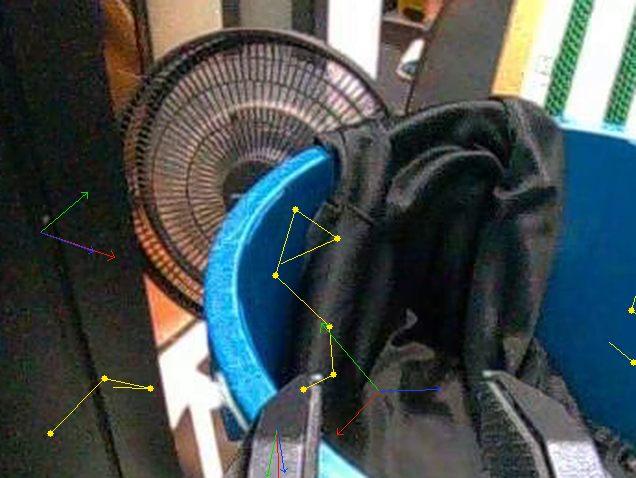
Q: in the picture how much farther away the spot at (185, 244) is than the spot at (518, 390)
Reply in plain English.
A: Measured from the camera, the spot at (185, 244) sits behind the spot at (518, 390) by 68.1 centimeters.
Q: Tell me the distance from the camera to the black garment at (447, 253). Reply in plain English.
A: The scene depth at the black garment at (447, 253) is 43.4 centimeters.
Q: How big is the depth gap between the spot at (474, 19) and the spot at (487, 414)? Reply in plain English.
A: The range offset of the spot at (474, 19) beyond the spot at (487, 414) is 49.6 centimeters.
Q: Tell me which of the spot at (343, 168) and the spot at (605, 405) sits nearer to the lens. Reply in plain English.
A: When the spot at (343, 168) and the spot at (605, 405) are compared by distance to the camera, the closer is the spot at (343, 168).
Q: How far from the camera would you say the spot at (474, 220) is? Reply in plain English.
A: The distance between the camera and the spot at (474, 220) comes out to 42.8 centimeters.
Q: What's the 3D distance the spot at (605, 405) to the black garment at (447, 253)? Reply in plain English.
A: Measured point to point, the spot at (605, 405) and the black garment at (447, 253) are 14.1 centimeters apart.
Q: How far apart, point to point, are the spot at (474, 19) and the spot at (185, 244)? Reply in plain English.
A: The spot at (474, 19) and the spot at (185, 244) sit about 36.4 centimeters from each other.
